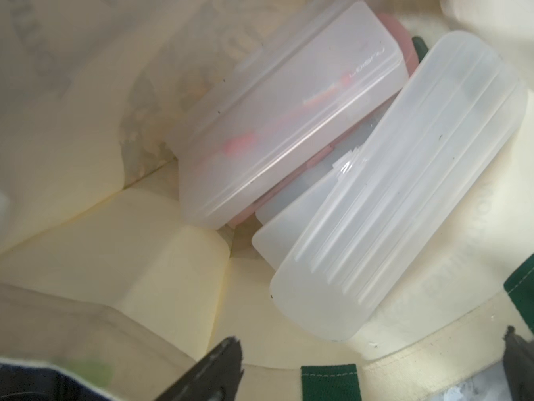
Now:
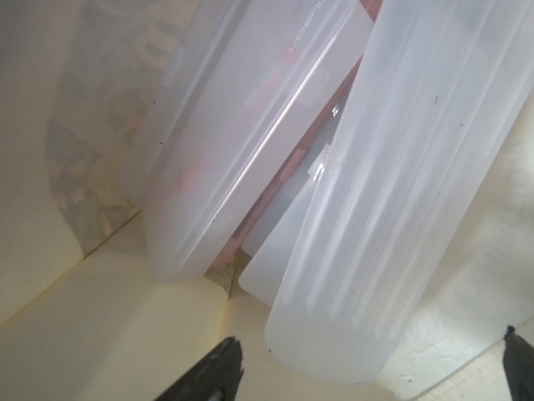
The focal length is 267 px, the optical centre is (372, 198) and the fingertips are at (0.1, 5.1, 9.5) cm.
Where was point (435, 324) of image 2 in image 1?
[402, 307]
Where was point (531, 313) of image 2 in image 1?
[476, 304]
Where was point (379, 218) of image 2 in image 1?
[382, 211]
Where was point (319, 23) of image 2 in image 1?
[376, 65]
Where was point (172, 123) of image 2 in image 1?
[234, 99]
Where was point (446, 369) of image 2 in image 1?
[406, 341]
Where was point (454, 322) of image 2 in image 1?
[418, 307]
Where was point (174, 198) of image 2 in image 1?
[219, 158]
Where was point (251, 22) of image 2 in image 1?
[320, 49]
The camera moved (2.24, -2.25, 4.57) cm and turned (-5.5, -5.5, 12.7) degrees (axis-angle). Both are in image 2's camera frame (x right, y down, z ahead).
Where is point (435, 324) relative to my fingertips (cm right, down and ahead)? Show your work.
Match in image 1: (402, 307)
Lens distortion: small
Without the rotation = (402, 307) rotated by (5.5, 5.5, -12.7) degrees = (447, 268)
Disparity in y = 268 − 324 = -56 px
Pixels from centre = 268 − 198 = 70 px
Depth = (focal length × move down − pixels from centre × move ahead) / disparity = (267 × (-2.25) − 70 × 4.57) / (-56) = (-600.75 − 319.9) / (-56) = -920.65 / (-56) = 16.4 cm
Right of the camera ≈ 3.9 cm
Down from the camera ≈ 7.2 cm
From the fingertips = (right, down, depth) − fingertips = (3.9, 7.2, 16.4) − (0.1, 5.1, 9.5) = (3.8, 2.1, 6.9) cm
Between the fingers? no
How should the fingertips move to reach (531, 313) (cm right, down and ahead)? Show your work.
Match in image 1: (476, 304)
Lens distortion: small
Without the rotation = (476, 304) rotated by (5.5, 5.5, -12.7) degrees = (522, 251)
Disparity in y = 251 − 313 = -62 px
Pixels from centre = 251 − 198 = 53 px
Depth = (focal length × move down − pixels from centre × move ahead) / disparity = (267 × (-2.25) − 53 × 4.57) / (-62) = (-600.75 − 242.21) / (-62) = -842.96 / (-62) = 13.6 cm
Right of the camera ≈ 8.1 cm
Down from the camera ≈ 5.5 cm
From the fingertips = (right, down, depth) − fingertips = (8.1, 5.5, 13.6) − (0.1, 5.1, 9.5) = (8.0, 0.4, 4.1) cm
Between the fingers? no
